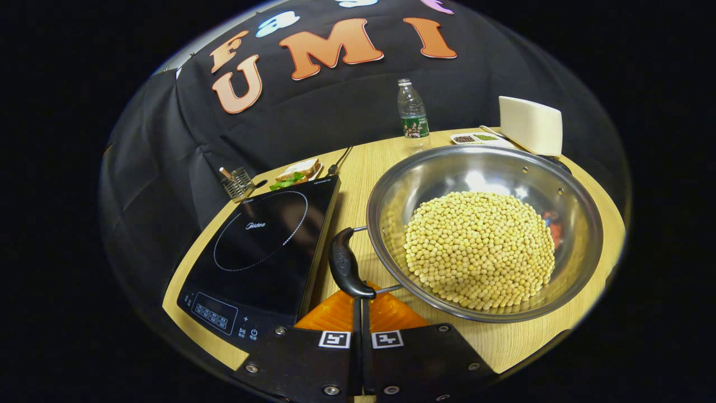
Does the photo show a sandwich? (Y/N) Y
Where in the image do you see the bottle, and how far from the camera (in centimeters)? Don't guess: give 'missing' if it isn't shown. (413, 116), 33.6 cm
